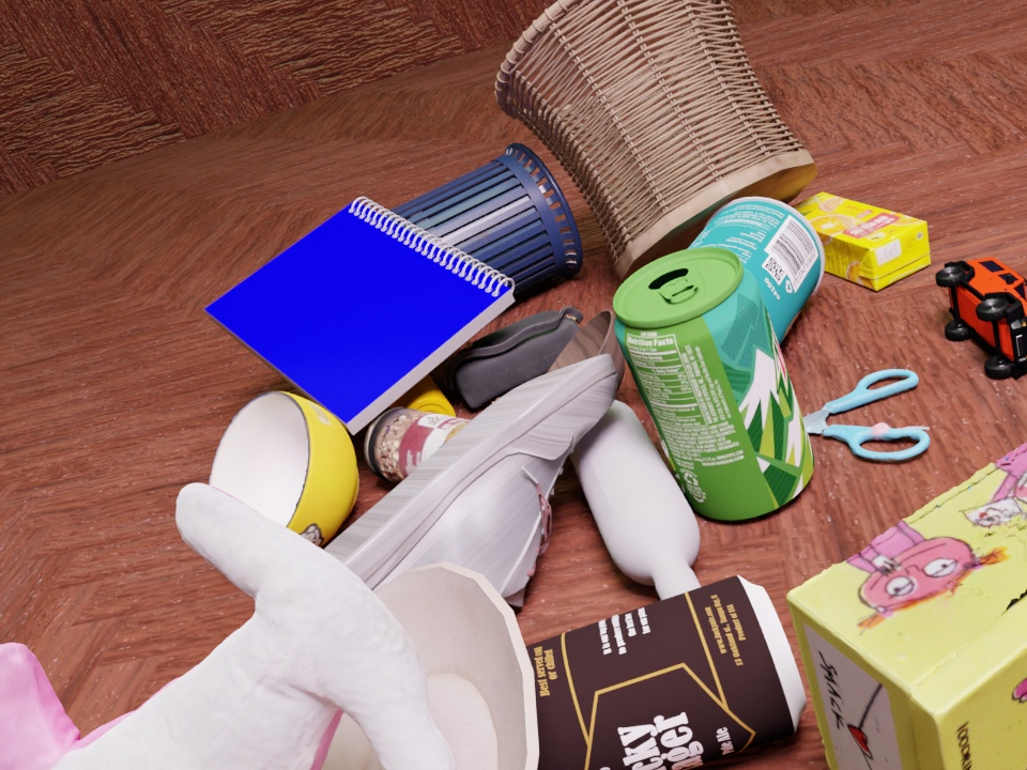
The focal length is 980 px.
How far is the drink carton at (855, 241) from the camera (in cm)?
81.4
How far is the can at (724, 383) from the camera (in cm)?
56.4
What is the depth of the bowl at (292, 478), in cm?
68.7
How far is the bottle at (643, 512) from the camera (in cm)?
56.7
